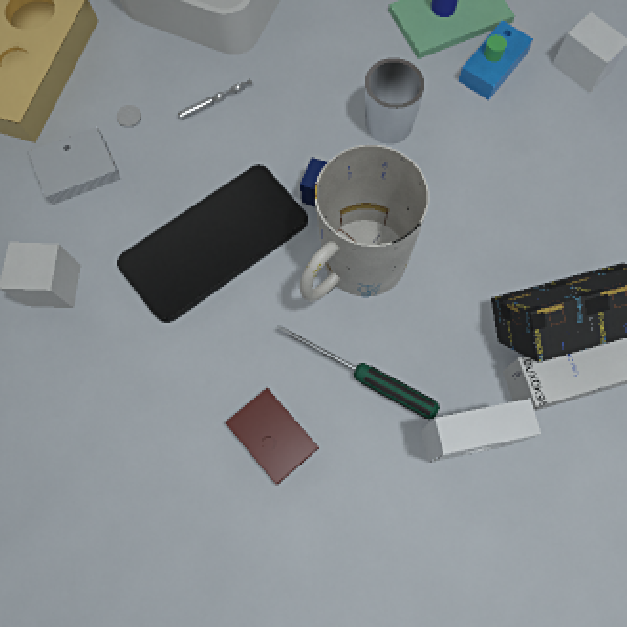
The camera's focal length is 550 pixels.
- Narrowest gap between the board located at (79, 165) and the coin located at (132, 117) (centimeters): 1.9 centimeters
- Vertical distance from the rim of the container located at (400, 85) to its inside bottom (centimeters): 4.9 centimeters
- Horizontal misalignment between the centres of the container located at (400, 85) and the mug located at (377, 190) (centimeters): 14.1 centimeters
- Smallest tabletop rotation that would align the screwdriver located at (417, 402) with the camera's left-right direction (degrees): 30 deg
